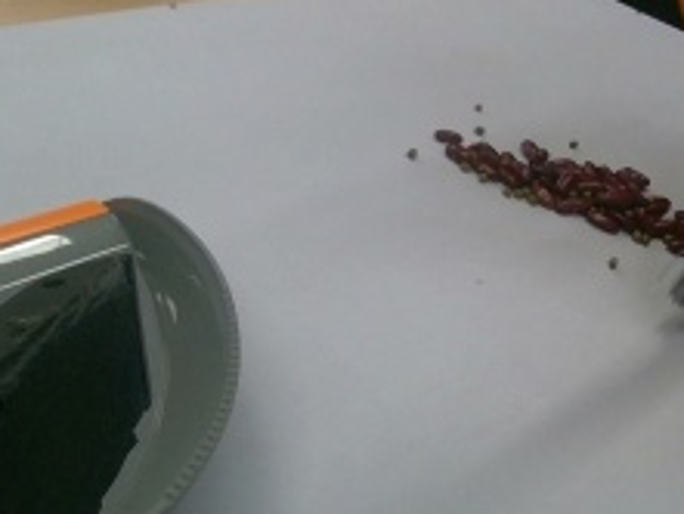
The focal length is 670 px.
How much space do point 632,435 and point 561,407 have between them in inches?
0.97

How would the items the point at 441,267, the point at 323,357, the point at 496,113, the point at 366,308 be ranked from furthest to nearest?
1. the point at 496,113
2. the point at 441,267
3. the point at 366,308
4. the point at 323,357

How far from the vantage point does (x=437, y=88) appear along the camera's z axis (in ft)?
1.316

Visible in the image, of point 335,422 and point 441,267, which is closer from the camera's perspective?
point 335,422

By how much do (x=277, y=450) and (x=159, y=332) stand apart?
0.056m

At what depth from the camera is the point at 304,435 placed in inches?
7.86

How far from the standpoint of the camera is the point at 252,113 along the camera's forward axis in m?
0.347

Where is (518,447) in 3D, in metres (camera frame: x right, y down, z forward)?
(0.055, 0.059, 0.204)

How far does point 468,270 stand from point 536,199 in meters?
0.072

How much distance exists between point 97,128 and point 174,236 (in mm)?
116

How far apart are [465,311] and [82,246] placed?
5.43 inches

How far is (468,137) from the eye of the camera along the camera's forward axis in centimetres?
35.7

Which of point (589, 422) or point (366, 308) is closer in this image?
point (589, 422)

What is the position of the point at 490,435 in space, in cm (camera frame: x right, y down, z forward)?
(4.7, 5.6, 20.7)

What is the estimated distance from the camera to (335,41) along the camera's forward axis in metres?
0.436

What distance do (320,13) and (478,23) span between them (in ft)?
0.406

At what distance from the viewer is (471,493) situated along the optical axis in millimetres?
190

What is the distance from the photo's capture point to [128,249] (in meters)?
0.240

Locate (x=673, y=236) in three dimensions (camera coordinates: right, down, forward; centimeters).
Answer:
(15.7, -1.0, 30.6)

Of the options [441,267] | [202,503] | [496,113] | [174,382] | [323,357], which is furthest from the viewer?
[496,113]

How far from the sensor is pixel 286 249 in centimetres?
26.6

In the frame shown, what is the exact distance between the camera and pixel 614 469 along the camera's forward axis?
201 millimetres

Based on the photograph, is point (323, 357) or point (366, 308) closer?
point (323, 357)
